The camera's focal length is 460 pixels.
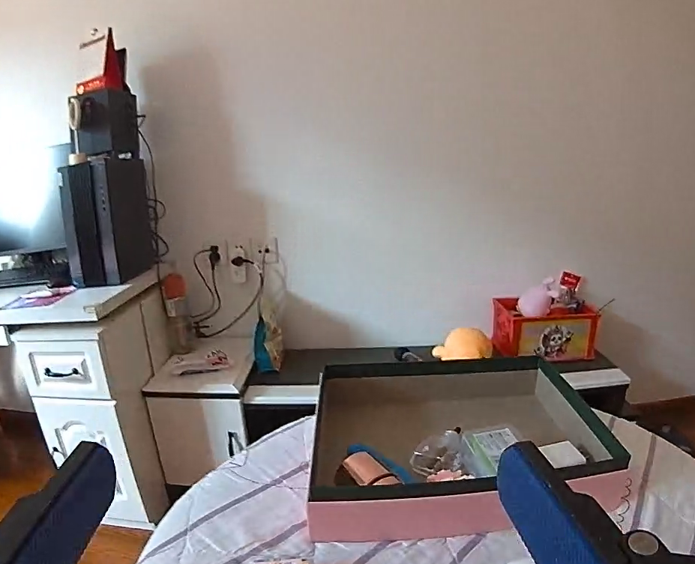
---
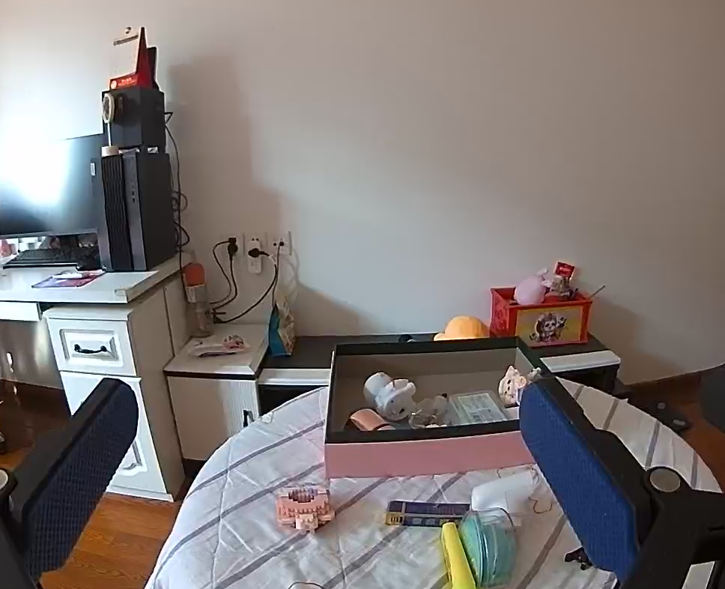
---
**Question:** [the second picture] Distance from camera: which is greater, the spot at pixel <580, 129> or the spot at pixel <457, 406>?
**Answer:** The spot at pixel <580, 129>.

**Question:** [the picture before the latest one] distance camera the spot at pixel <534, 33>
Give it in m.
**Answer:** 1.39 m.

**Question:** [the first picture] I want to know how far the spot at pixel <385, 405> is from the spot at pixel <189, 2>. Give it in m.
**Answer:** 1.52 m.

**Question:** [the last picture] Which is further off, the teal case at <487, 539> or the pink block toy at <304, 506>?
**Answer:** The pink block toy.

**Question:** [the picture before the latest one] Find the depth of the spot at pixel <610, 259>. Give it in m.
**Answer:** 1.55 m.

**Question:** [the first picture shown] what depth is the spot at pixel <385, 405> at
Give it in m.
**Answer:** 0.55 m.

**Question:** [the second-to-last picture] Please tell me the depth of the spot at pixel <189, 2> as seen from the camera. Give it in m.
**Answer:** 1.35 m.

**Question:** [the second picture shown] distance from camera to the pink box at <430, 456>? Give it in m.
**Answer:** 0.46 m.

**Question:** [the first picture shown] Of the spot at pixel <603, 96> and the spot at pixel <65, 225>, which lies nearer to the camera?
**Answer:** The spot at pixel <65, 225>.

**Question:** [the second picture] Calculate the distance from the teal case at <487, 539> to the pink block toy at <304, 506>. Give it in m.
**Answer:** 0.16 m.

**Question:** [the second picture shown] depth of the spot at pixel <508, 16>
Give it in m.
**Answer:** 1.46 m.

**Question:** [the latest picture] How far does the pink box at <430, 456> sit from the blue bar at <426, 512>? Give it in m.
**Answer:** 0.08 m.

